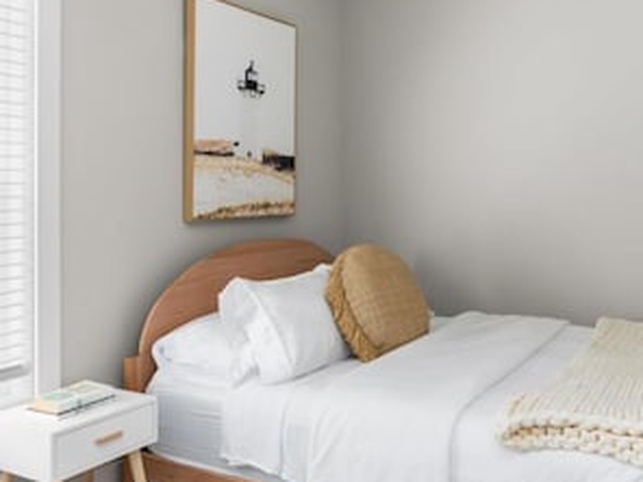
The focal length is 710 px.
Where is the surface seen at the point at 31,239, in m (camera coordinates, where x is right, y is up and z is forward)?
(-0.99, 0.02, 2.55)

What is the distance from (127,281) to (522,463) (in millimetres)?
1691

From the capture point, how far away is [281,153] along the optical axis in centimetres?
373

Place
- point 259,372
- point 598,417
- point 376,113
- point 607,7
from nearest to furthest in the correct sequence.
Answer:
point 598,417, point 259,372, point 607,7, point 376,113

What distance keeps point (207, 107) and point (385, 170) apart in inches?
51.3

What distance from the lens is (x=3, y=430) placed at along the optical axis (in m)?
2.35

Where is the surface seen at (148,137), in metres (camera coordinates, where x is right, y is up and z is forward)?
(-0.71, 0.44, 2.97)

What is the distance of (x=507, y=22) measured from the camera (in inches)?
143

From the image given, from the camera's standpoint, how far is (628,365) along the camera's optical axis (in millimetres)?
2445

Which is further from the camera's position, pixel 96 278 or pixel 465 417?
pixel 96 278

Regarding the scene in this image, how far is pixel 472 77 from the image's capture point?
3.78 meters

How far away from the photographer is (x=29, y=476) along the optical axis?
2294 mm

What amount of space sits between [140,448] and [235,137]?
149 centimetres

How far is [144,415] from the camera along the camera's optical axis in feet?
8.30

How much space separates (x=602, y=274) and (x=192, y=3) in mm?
2365

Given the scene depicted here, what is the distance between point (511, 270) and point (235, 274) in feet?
4.85

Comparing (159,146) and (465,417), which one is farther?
(159,146)

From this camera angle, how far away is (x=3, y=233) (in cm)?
250

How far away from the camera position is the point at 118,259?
2.89 meters

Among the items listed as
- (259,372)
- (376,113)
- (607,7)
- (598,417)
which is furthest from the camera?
(376,113)

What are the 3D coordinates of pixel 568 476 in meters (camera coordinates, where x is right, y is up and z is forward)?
(0.66, -0.62, 1.91)

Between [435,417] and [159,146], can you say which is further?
[159,146]

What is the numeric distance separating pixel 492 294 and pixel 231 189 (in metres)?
1.51
